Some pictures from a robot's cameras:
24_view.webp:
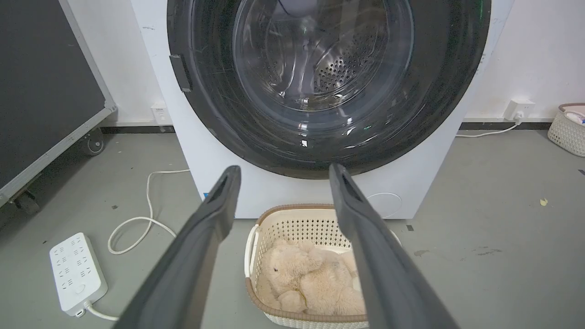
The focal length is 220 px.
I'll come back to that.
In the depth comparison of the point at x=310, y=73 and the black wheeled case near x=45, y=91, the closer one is the point at x=310, y=73.
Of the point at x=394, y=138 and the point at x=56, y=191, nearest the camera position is the point at x=394, y=138.
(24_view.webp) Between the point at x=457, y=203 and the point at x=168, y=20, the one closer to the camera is the point at x=168, y=20.
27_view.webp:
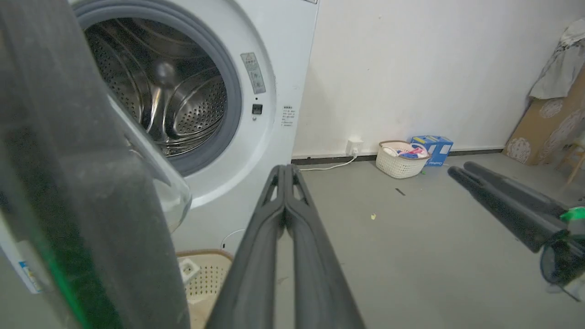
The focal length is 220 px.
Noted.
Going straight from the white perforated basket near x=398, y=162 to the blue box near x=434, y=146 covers 0.384 m.
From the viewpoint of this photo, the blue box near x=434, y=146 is 1.453 m away.
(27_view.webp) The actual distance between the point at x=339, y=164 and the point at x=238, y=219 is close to 0.901 m.
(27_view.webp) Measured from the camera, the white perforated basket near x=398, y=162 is 1.282 m away.
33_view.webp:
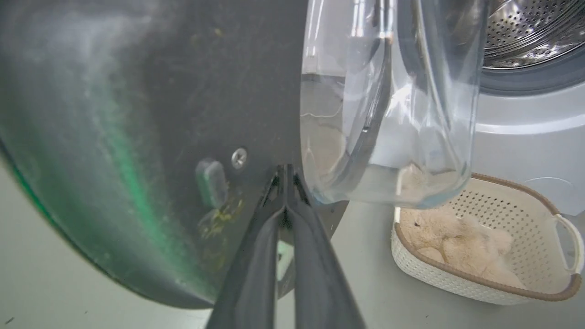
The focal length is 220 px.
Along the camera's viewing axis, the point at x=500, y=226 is 0.502 m out.
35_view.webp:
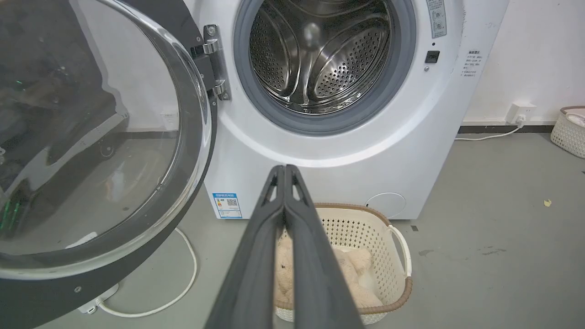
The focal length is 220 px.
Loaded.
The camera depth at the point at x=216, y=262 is 0.608 m.
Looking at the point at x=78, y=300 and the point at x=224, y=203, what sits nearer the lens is the point at x=78, y=300.
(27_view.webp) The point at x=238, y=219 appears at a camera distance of 0.587 m.
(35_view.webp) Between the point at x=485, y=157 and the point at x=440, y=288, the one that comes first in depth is the point at x=440, y=288.
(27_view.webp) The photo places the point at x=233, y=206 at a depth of 0.560 m.
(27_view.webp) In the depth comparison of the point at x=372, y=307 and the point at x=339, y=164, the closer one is the point at x=372, y=307.
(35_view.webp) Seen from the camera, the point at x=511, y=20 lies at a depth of 0.788 m.
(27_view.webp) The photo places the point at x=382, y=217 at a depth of 0.990 m.
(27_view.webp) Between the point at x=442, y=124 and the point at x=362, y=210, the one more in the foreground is the point at x=362, y=210.
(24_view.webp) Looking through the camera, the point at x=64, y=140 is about 0.818 m away.
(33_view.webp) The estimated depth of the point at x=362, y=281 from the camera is 0.507 m.
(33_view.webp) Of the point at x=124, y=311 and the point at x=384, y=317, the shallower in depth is the point at x=384, y=317.
